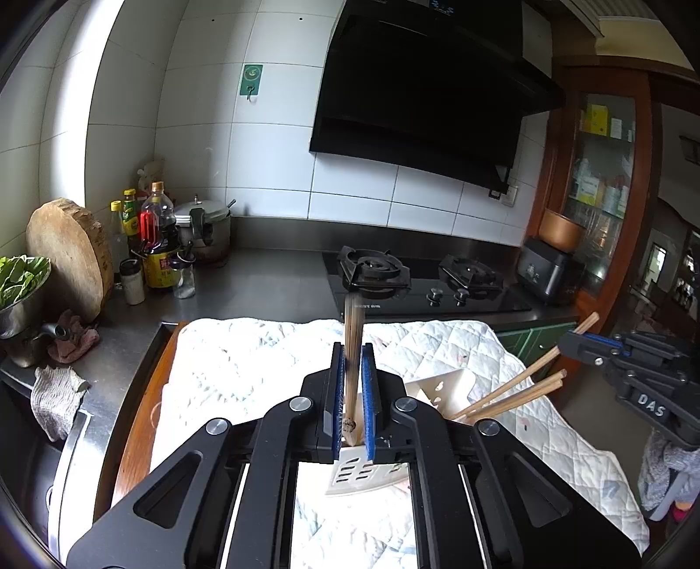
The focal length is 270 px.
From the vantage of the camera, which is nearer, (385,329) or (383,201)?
(385,329)

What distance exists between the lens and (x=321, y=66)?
0.737 m

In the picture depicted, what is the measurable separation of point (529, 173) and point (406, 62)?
0.857 metres

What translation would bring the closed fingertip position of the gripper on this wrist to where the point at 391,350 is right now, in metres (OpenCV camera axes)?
(0.078, 0.100, 0.395)

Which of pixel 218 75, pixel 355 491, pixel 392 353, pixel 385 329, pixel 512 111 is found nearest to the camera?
pixel 355 491

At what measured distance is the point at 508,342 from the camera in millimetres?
795

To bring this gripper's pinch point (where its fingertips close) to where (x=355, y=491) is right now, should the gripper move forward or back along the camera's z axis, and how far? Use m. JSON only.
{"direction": "forward", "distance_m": 0.125}

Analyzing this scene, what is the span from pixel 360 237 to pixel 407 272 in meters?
0.296

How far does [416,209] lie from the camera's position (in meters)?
1.081

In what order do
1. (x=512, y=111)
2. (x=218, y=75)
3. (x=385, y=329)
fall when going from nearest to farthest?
(x=385, y=329) → (x=218, y=75) → (x=512, y=111)

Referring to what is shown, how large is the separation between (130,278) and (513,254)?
163.6 centimetres

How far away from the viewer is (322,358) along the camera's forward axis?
478mm

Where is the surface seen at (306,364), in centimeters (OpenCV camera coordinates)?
(-8.2, 14.4, 45.9)

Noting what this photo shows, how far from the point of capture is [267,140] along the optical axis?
32.74 inches

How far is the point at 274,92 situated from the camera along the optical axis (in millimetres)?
752

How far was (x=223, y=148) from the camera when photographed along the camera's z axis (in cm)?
80.4

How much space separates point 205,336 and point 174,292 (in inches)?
9.30

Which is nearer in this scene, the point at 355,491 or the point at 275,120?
the point at 355,491

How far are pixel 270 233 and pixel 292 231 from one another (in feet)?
0.284

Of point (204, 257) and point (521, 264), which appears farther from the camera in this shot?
point (521, 264)

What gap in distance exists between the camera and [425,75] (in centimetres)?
73.2

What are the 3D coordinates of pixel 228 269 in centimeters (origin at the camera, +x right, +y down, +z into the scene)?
(-38.8, -4.3, 77.9)

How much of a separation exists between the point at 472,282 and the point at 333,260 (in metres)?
0.514

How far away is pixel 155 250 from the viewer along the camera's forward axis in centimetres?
54.1

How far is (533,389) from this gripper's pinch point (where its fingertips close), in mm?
187

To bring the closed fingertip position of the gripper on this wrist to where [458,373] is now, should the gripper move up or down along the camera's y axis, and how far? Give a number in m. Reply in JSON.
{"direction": "down", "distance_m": 0.073}

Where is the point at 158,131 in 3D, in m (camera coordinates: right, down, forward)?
(-0.730, -0.568, 0.692)
